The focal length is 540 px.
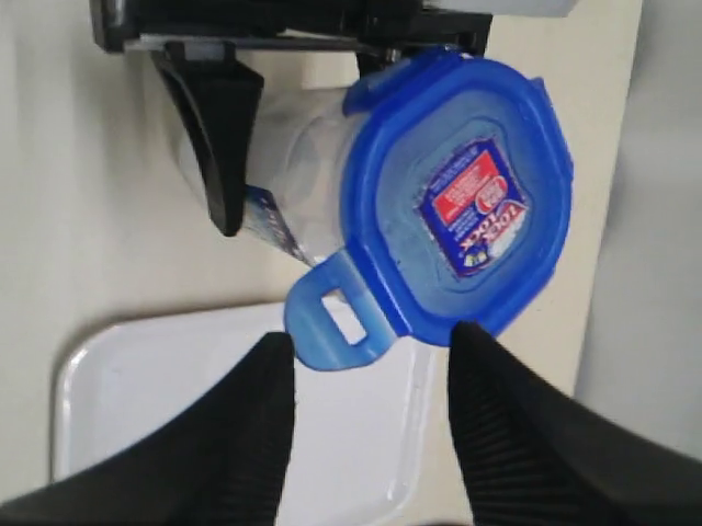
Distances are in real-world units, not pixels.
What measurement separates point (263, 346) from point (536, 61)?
0.431 meters

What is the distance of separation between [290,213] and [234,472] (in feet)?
0.423

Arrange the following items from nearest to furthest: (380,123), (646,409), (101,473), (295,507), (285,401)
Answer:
(101,473), (285,401), (380,123), (295,507), (646,409)

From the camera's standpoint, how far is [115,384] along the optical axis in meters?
0.293

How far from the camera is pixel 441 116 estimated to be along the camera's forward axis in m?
0.162

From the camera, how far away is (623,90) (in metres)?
0.545

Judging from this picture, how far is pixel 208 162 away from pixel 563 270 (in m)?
0.432

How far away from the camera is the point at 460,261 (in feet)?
0.582

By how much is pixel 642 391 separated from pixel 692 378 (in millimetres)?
56

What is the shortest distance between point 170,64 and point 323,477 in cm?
31.8

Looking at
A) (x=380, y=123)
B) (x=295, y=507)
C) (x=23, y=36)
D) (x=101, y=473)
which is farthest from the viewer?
(x=295, y=507)

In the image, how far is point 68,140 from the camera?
0.261m

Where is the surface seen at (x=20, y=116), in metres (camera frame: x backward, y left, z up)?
(-0.249, 0.150, 0.057)

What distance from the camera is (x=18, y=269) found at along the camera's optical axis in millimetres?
257

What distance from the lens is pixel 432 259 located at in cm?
17.0

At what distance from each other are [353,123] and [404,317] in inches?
2.37

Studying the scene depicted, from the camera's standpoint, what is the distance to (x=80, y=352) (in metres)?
0.278

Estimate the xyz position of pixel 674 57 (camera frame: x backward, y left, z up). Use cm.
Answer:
(-52.8, -31.3, 17.8)

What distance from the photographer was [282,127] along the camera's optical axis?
7.83 inches

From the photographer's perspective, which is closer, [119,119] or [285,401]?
[285,401]

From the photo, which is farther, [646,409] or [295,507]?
[646,409]

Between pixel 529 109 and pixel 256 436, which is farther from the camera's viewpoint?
pixel 529 109

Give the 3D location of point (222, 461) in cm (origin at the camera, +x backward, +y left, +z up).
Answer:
(-6.5, 1.5, -2.6)
